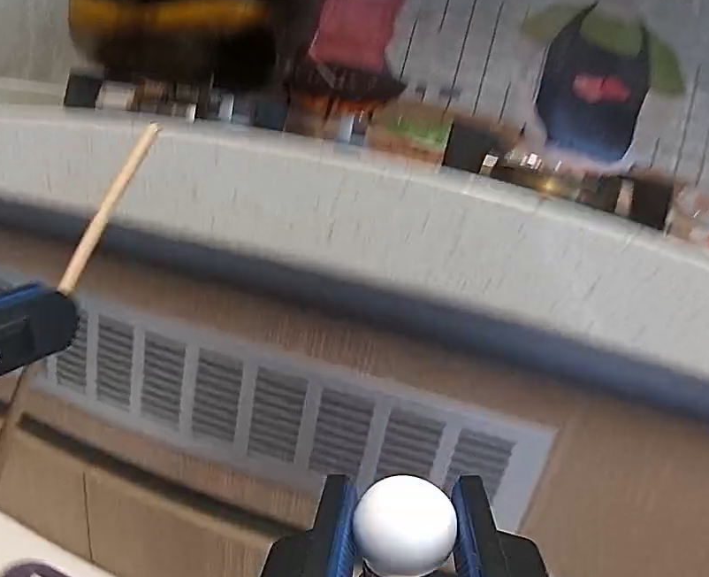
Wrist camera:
point <304, 446> z-depth = 297 millimetres.
point <463, 192> distance from lens = 231 millimetres.
point <296, 308> depth estimate = 286 millimetres.
farther from lens, point <626, 456> or point <519, 112> = Point <519, 112>.
